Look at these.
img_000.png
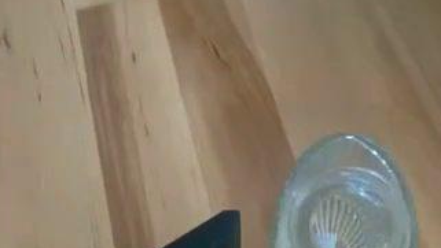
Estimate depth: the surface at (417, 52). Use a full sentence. From where the picture was taken, the surface at (417, 52) is about 22.7 centimeters away.
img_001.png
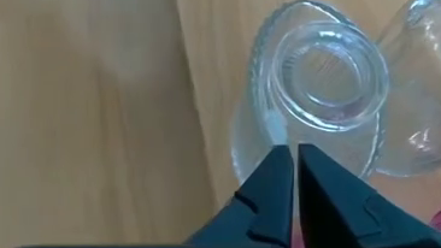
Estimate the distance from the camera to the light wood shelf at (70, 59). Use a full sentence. Looking through the camera, the light wood shelf at (70, 59) is about 23.7 centimeters away.
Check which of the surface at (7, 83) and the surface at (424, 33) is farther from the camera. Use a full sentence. Of the surface at (7, 83) and the surface at (424, 33), the camera is farther from the surface at (7, 83).
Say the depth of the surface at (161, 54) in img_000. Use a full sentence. From the look of it, the surface at (161, 54) in img_000 is 24.6 centimeters from the camera.
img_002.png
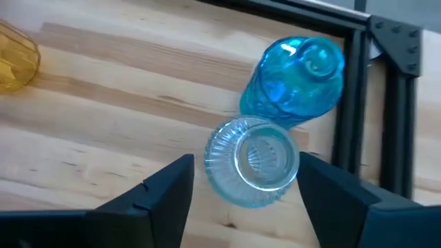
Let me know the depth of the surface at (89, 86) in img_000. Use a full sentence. Seen from the camera, the surface at (89, 86) in img_000 lies at a depth of 24.3 centimeters.
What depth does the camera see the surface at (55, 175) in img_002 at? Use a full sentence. The surface at (55, 175) in img_002 is at a depth of 20.7 centimeters.
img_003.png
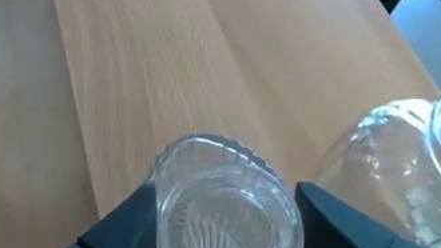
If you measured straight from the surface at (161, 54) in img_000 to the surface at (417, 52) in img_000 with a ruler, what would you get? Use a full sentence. From the surface at (161, 54) in img_000 to the surface at (417, 52) in img_000 it is 13.6 centimeters.
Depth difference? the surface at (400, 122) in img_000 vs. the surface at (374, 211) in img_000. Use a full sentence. With the surface at (374, 211) in img_000 set to zero depth, the surface at (400, 122) in img_000 sits at 9.1 centimeters.
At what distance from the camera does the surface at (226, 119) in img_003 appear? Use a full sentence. The surface at (226, 119) in img_003 lies at roughly 21.5 centimeters from the camera.
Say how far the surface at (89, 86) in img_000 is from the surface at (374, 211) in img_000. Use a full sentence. The segment joining the surface at (89, 86) in img_000 and the surface at (374, 211) in img_000 has a length of 16.9 centimeters.
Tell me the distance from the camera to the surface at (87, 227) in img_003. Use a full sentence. Relative to the camera, the surface at (87, 227) in img_003 sits at a depth of 21.6 centimeters.
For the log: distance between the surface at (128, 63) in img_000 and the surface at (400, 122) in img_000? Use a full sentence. In the real scene, the surface at (128, 63) in img_000 and the surface at (400, 122) in img_000 are separated by 14.3 centimeters, point to point.
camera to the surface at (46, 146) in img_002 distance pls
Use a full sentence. Seen from the camera, the surface at (46, 146) in img_002 lies at a depth of 21.1 centimeters.
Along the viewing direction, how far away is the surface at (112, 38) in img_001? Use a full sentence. The surface at (112, 38) in img_001 has a depth from the camera of 24.3 centimeters.
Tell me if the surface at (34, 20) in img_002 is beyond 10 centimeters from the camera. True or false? True.
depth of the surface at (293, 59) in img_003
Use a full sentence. The z-distance from the camera to the surface at (293, 59) in img_003 is 24.5 centimeters.
